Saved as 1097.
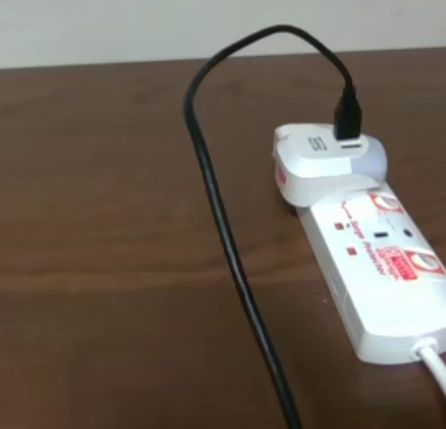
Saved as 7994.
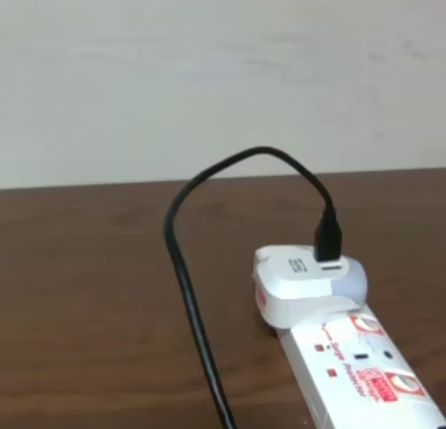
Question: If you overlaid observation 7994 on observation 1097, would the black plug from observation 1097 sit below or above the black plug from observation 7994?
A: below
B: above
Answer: B: above

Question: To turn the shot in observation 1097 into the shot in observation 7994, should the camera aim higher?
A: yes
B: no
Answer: A: yes

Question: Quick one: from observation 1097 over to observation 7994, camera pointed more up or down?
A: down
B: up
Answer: B: up

